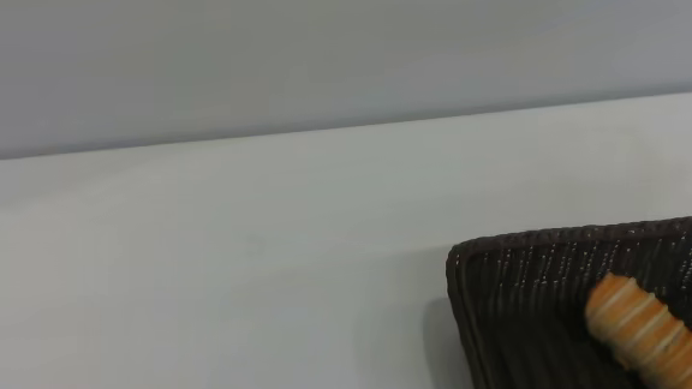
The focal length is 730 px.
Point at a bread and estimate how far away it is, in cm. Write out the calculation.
Pixel: (657, 346)
Edge pixels: (636, 371), (683, 321)
Apparent size = √((683 - 636)² + (371 - 321)²) = 69 px
True size ≈ 6.0 cm
Distance = focal length × true size / apparent size = 730 × 6.0 / 69 = 63.5 cm
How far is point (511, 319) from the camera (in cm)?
69.8
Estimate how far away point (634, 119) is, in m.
0.887
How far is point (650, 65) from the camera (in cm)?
87.9
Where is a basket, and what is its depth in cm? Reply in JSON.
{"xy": [463, 324], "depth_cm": 58.7}
